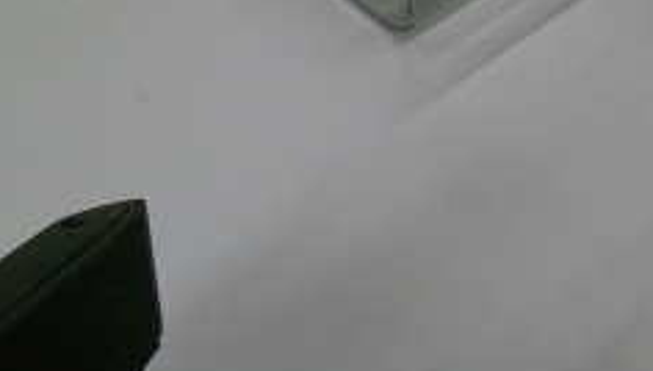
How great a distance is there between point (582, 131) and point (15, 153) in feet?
0.56

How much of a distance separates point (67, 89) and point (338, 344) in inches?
5.05

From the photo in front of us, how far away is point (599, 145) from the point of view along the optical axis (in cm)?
16.5

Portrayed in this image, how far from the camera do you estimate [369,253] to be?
0.520 feet

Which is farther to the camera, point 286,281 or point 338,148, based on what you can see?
point 338,148

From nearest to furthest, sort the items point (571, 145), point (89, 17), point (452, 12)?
point (571, 145) < point (452, 12) < point (89, 17)

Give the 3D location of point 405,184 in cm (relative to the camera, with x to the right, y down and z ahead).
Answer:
(2.3, 0.0, 16.9)

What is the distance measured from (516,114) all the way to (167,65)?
115mm

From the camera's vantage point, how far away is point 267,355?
148 millimetres

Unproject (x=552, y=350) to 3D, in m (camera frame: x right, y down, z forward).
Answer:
(0.054, 0.039, 0.136)

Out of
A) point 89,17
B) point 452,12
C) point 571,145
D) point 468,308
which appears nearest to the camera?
point 468,308

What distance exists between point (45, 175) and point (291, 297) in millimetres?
88

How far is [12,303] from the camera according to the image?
67mm

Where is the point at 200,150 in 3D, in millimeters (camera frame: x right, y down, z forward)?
(-37, -10, 187)

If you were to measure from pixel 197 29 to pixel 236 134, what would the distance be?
51mm

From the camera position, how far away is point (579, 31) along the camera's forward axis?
0.624ft

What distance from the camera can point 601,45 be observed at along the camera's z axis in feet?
0.61

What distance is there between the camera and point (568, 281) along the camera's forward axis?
0.475 ft

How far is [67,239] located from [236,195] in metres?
0.10

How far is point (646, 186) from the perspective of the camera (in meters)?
0.16

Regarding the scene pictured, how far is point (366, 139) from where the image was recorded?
0.18 m

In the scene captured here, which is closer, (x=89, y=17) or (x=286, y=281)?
(x=286, y=281)
